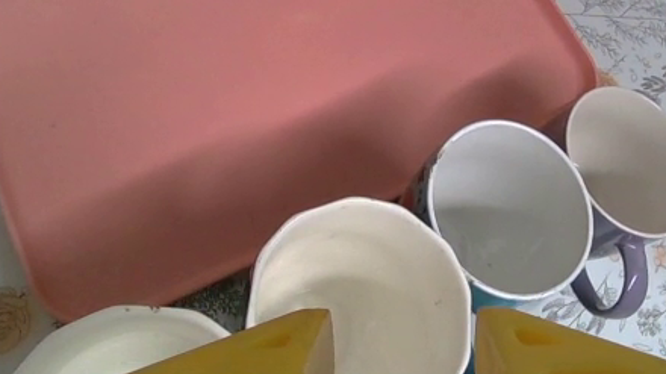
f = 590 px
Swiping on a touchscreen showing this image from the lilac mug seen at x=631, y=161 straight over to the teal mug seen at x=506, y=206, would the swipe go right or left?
left
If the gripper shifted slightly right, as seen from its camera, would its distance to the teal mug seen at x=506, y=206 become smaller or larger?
smaller
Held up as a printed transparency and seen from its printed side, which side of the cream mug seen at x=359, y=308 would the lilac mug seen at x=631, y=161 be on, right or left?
right
